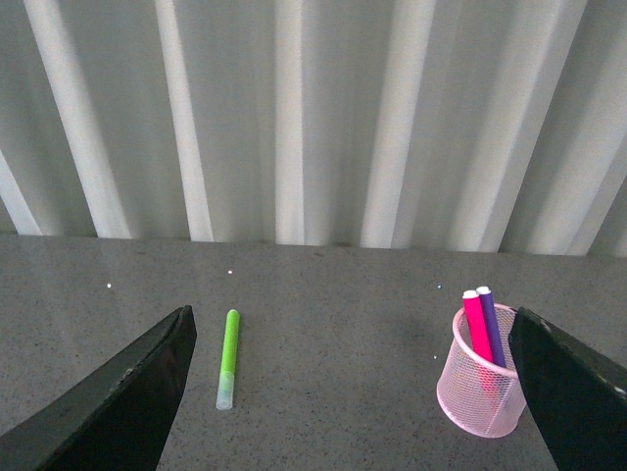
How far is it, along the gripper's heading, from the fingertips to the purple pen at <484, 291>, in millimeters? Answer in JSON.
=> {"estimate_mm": 224}
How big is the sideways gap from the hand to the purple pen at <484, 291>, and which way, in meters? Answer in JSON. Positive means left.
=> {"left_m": -0.157}
